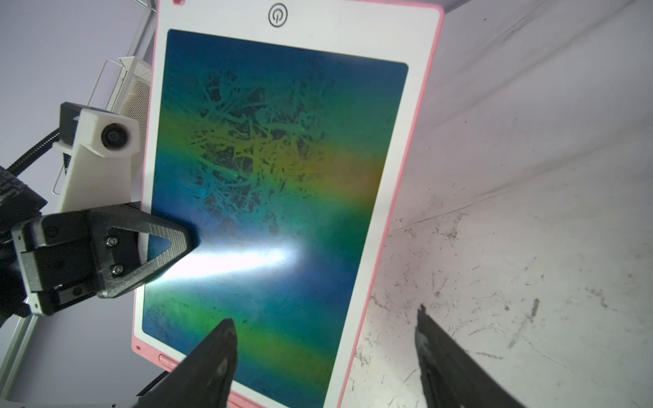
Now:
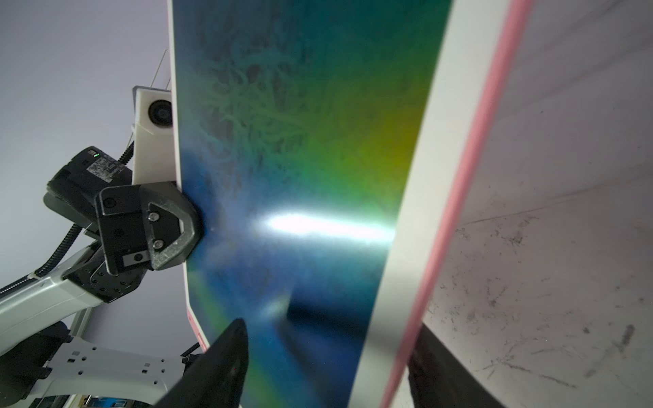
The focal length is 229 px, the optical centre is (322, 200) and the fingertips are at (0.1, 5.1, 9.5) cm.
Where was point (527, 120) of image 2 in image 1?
[454, 130]
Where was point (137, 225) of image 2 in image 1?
[81, 254]
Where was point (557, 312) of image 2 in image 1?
[485, 295]
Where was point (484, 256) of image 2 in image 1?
[428, 252]
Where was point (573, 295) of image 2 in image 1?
[496, 279]
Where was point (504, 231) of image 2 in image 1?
[442, 228]
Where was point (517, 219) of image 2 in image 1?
[452, 216]
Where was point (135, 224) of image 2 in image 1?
[79, 253]
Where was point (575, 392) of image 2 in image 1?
[502, 363]
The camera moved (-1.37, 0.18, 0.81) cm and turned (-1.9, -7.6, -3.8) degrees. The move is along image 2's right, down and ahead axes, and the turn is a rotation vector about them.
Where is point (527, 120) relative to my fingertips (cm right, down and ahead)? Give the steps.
Same point in image 1: (454, 130)
Lens distortion: small
With the camera's turn undone = (454, 130) rotated by (1.9, 7.6, 3.8) degrees = (505, 125)
Parallax in x = 505 - 527 = -22 px
Pixels from centre = 505 - 322 = 183 px
Depth = (focal length × move right - pixels from centre × move ahead) / parallax = (229 × (-1.37) - 183 × 0.81) / (-22) = (-313.73 - 148.23) / (-22) = -461.96 / (-22) = 21.0 cm
Right of the camera ≈ 18.9 cm
Down from the camera ≈ -6.8 cm
Offset = (right, down, depth) - fingertips = (18.9, -6.8, 21.0) - (0.1, 5.1, 9.5) = (18.8, -11.9, 11.5) cm
Between the fingers? no
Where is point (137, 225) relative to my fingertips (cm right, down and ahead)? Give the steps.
Same point in image 1: (81, 254)
Lens distortion: small
With the camera's turn undone = (81, 254) rotated by (1.9, 7.6, 3.8) degrees = (136, 227)
Parallax in y = 227 - 225 = 2 px, too small to triangulate
Depth ≈ 20.2 cm
Right of the camera = (x - centre x) × depth / focal length = (137 - 322) × 20.2 / 229 = -16.3 cm
Down from the camera = (y - centre y) × depth / focal length = (225 - 200) × 20.2 / 229 = 2.2 cm
Offset = (right, down, depth) - fingertips = (-16.3, 2.2, 20.2) - (0.1, 5.1, 9.5) = (-16.4, -2.9, 10.7) cm
Between the fingers? no
